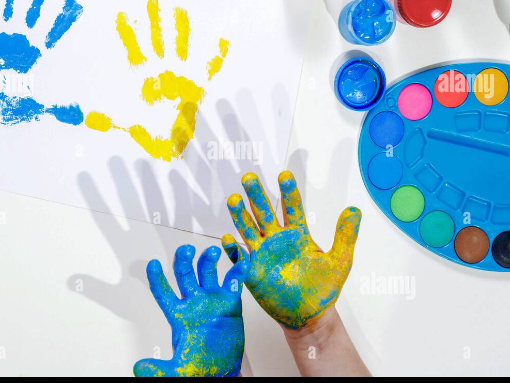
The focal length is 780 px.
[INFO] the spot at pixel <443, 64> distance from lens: 57 centimetres
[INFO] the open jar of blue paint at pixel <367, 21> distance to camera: 56 centimetres
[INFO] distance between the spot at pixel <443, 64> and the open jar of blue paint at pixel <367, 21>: 7 centimetres
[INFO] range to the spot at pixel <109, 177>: 56 centimetres
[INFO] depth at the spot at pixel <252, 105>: 56 centimetres
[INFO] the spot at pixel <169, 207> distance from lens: 56 centimetres
